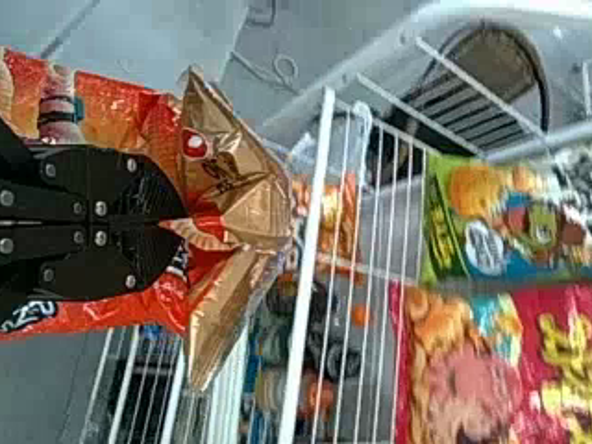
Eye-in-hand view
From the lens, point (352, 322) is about 60 centimetres away.
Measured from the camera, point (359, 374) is 56 centimetres away.
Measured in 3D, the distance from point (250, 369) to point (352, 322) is 17 centimetres.
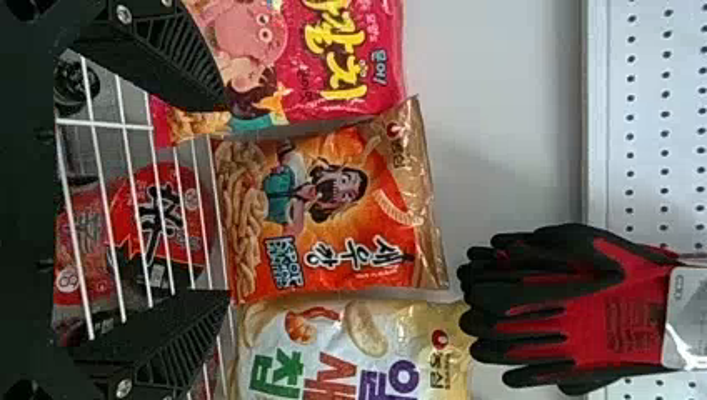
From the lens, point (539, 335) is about 27 centimetres away.
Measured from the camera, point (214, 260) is 43 centimetres away.
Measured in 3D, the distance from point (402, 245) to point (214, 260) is 25 centimetres.
